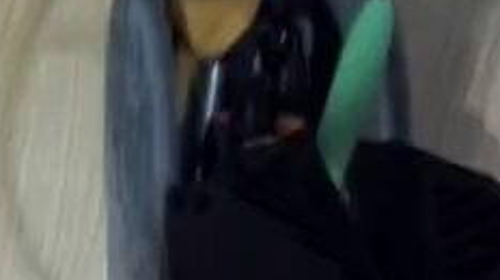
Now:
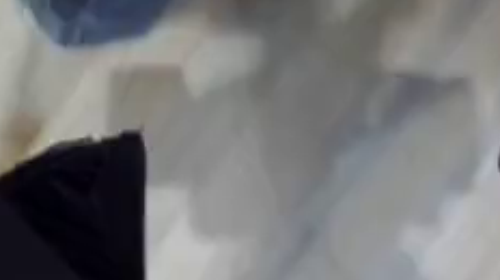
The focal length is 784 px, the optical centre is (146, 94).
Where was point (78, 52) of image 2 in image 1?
out of view
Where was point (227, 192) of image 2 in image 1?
out of view
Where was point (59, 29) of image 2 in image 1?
out of view
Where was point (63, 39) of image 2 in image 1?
out of view
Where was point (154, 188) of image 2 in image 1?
out of view
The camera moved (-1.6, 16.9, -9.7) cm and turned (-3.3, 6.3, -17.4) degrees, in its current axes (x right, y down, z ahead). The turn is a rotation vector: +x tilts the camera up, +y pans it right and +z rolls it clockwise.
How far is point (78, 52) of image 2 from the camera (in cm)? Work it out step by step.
Same point in image 1: out of view, so can't triangulate
Estimated depth ~ 43.2 cm
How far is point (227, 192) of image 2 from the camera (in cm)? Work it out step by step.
Same point in image 1: out of view, so can't triangulate
Estimated depth ~ 42.8 cm
